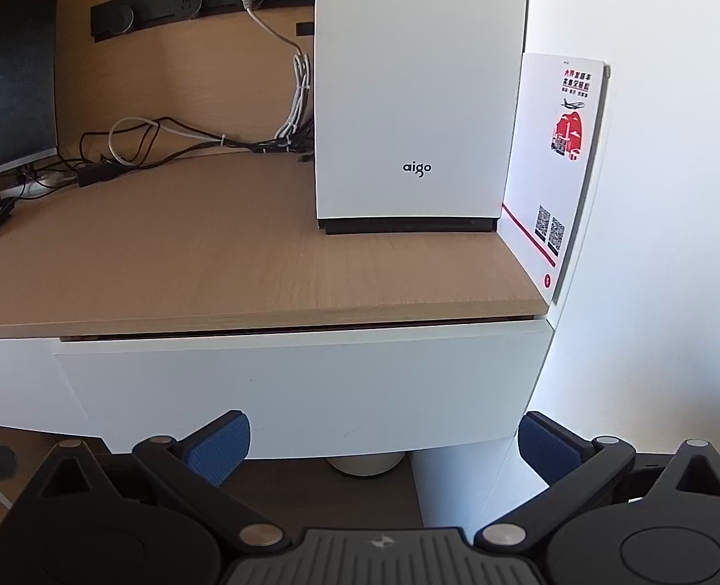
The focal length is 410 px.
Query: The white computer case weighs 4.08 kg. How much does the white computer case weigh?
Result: 4.08 kg
Query: Where along the depth axis is the red-and-white card at x=556, y=163, counting from the camera? Answer in a sentence.
Result: The depth is 31.0 centimetres.
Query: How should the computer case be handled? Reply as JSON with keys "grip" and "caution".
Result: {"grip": "hold it firmly by both sides and keep it upright", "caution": "unplug any cables first and avoid bumps"}
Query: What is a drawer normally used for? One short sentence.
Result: It is used for storing things out of sight.
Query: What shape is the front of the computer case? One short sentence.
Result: It is a flat, upright rectangle.
